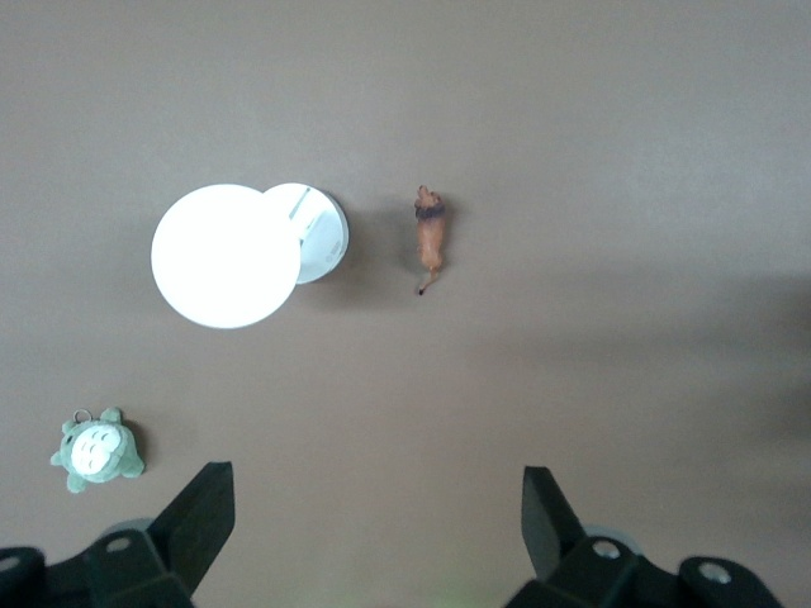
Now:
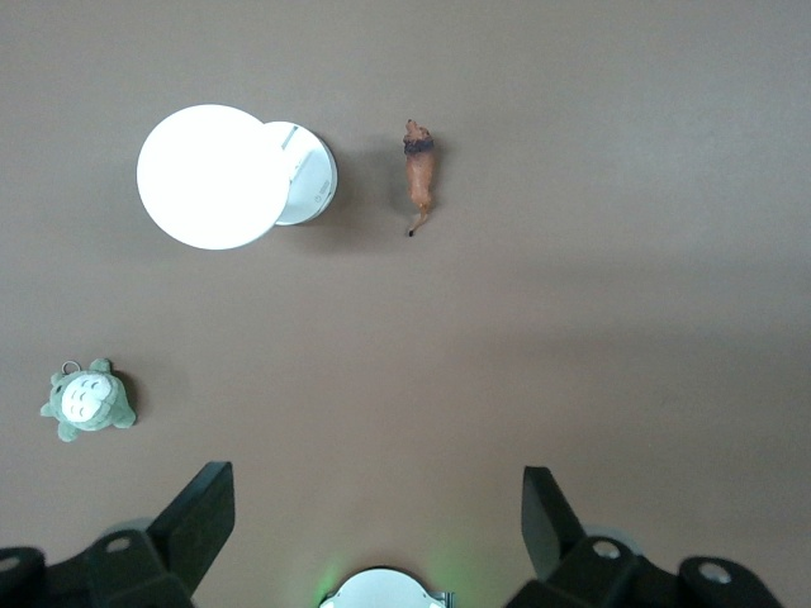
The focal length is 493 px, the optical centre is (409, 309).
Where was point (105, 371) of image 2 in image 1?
[116, 421]
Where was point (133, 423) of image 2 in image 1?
[141, 472]
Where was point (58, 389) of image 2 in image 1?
[69, 439]
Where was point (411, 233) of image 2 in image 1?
[421, 292]
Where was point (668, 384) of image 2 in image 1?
[681, 445]
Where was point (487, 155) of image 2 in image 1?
[497, 215]
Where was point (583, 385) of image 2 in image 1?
[593, 445]
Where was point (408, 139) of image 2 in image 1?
[419, 205]
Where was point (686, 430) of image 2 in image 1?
[699, 492]
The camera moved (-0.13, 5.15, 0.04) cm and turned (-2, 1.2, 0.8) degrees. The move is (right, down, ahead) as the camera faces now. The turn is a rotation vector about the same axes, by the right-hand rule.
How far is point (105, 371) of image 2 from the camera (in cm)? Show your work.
Match in image 1: (116, 421)
Lens distortion: small
Corrected for the turn = (116, 421) rotated by (2, -1.2, -0.8) degrees = (106, 409)
Shift in y = 409 - 371 = 38 px
Pixels from centre = 409 - 309 = 100 px
Depth = (focal length · move down - pixels from centre · move ahead) / shift = (493 · 5.15 - 100 · 0.04) / 38 = (2538.95 - 4) / 38 = 2534.95 / 38 = 66.7 cm
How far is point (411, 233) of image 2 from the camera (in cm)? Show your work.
Match in image 1: (421, 292)
Lens distortion: small
Corrected for the turn = (421, 292) rotated by (2, -1.2, -0.8) degrees = (410, 275)
Shift in y = 275 - 233 = 42 px
Pixels from centre = 275 - 309 = -34 px
Depth = (focal length · move down - pixels from centre · move ahead) / shift = (493 · 5.15 - (-34) · 0.04) / 42 = (2538.95 - (-1.36)) / 42 = 2540.31 / 42 = 60.5 cm
